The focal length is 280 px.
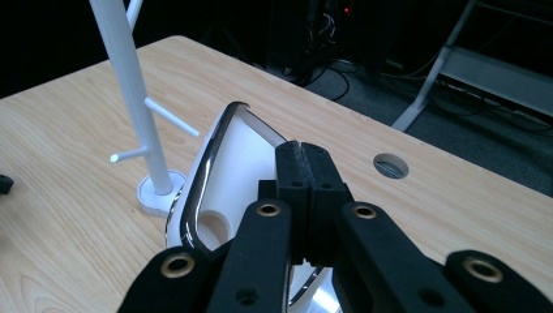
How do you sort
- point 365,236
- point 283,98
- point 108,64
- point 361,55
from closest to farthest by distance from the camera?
1. point 365,236
2. point 283,98
3. point 108,64
4. point 361,55

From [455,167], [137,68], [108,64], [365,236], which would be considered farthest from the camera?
[108,64]

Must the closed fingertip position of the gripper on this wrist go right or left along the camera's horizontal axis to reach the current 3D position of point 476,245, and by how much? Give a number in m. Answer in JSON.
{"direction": "right", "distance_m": 0.221}

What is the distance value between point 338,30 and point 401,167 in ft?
5.299

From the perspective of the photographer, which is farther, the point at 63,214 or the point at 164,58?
the point at 164,58

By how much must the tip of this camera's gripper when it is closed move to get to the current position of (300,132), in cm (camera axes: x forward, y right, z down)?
(32.8, 2.9, -4.4)

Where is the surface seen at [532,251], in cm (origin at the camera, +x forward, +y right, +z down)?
(32.3, 29.4, 10.9)

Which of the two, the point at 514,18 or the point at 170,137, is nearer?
the point at 170,137

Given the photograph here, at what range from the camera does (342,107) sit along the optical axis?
0.494m

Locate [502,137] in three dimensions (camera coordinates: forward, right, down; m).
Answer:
(1.548, 1.248, -0.103)

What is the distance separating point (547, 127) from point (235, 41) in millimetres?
1853

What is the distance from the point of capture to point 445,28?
1593 millimetres

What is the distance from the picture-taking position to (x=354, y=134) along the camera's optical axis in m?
0.443

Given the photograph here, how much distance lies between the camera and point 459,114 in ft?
5.478

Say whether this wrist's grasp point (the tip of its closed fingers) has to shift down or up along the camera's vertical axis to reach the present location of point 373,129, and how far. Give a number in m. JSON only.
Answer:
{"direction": "up", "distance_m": 0.049}

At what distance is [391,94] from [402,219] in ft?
5.122

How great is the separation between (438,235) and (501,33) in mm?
1533

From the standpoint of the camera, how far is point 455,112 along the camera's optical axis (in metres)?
1.681

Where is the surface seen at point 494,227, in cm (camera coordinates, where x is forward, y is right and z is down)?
(34.2, 26.6, 8.7)

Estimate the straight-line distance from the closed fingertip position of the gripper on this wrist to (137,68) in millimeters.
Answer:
178

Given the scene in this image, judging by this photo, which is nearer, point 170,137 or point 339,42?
point 170,137

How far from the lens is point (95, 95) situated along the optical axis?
46.8 centimetres

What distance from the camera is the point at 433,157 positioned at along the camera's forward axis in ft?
1.383

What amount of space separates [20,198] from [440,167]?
21.18 inches

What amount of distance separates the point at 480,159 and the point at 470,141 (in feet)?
0.431

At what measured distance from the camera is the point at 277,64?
168.8cm

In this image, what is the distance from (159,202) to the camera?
1.038ft
